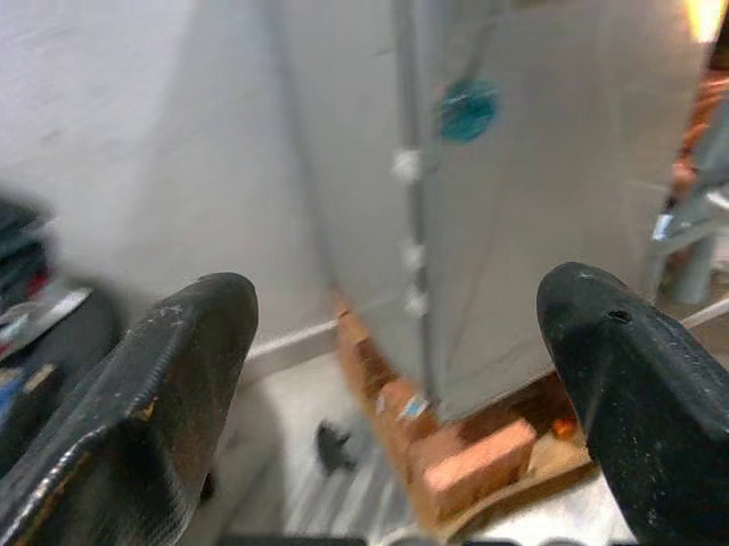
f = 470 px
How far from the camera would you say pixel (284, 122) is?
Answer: 36.6 inches
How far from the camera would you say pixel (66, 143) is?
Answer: 32.1 inches
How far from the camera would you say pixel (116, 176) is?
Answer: 33.9 inches
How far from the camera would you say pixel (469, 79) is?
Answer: 18.8 inches
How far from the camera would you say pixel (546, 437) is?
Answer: 38.5 inches
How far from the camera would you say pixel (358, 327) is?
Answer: 40.2 inches
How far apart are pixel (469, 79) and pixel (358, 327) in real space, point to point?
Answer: 25.4 inches
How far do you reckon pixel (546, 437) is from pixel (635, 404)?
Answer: 40.4 inches
